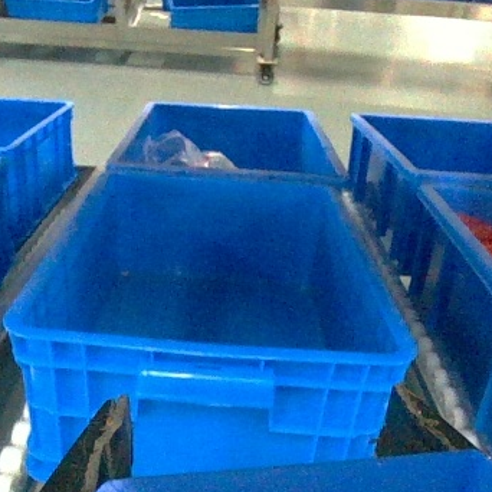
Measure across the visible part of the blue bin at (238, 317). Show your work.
Actual size ≈ 31.6 cm
Edges: (9, 329), (397, 310)
Size in pixels = √((397 − 9)² + (329 − 310)²) = 388 px
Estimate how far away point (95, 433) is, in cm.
8.0
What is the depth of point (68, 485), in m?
0.069
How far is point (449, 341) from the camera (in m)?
0.703
